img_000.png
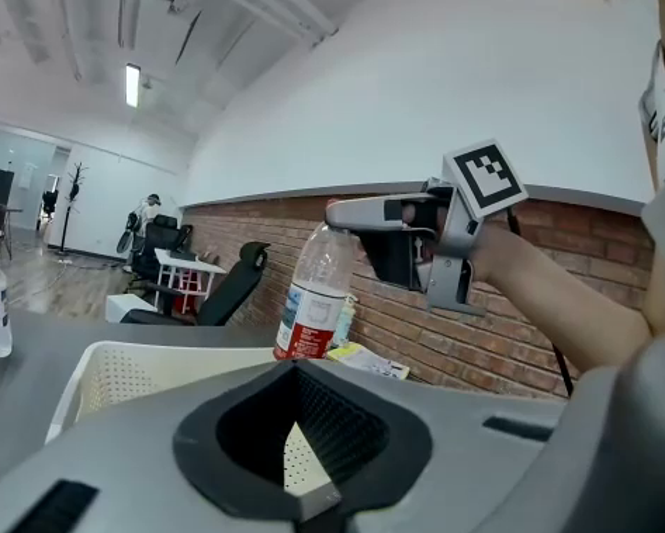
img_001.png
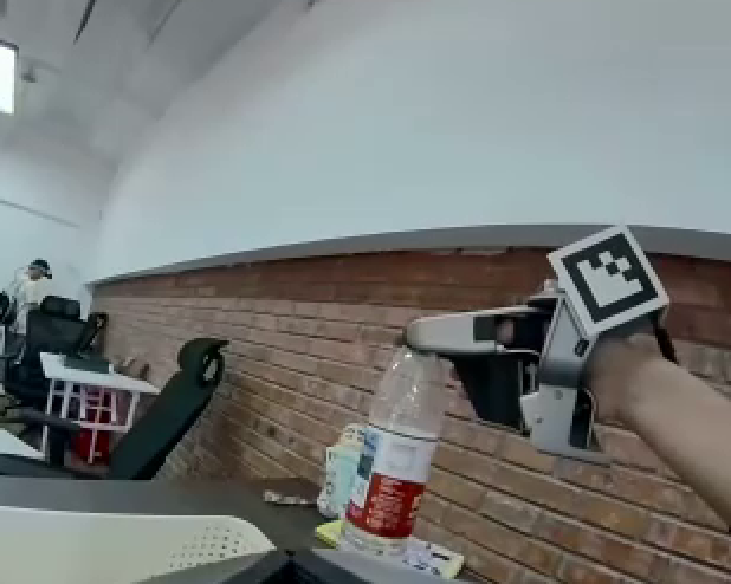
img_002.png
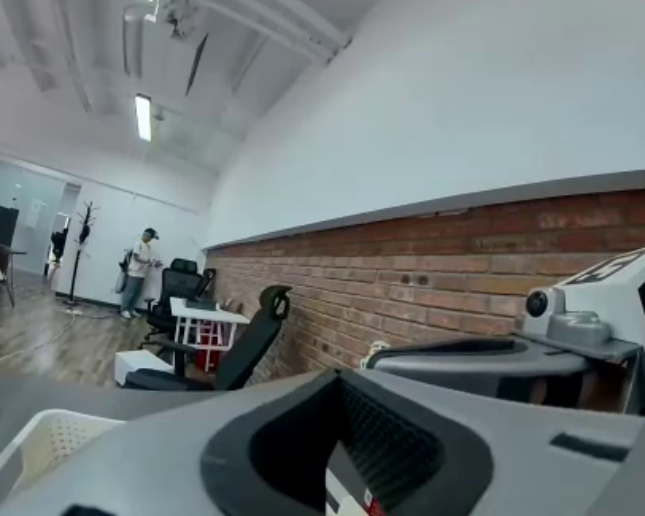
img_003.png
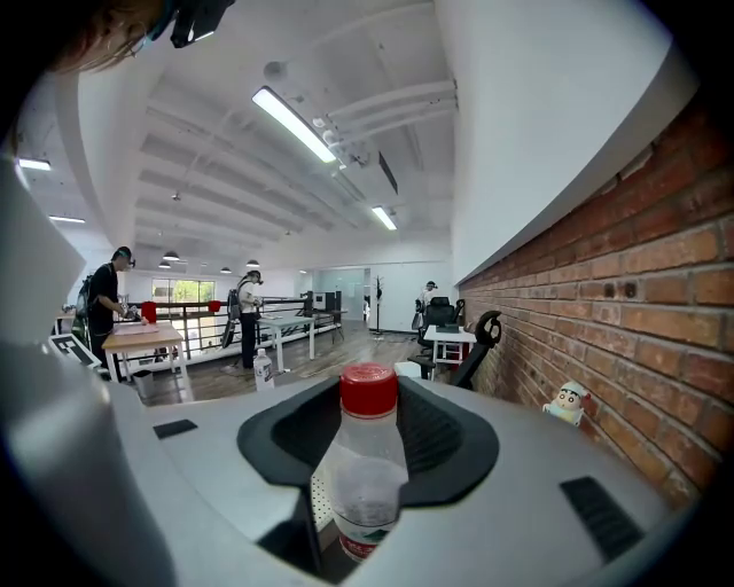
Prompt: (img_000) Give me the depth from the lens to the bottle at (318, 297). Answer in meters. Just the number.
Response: 0.22

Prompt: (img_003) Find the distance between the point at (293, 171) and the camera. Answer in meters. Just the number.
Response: 2.71

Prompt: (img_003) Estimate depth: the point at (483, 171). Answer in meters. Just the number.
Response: 0.83

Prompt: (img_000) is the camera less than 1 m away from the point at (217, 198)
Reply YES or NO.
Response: NO

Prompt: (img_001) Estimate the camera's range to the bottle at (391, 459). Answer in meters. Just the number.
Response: 0.28

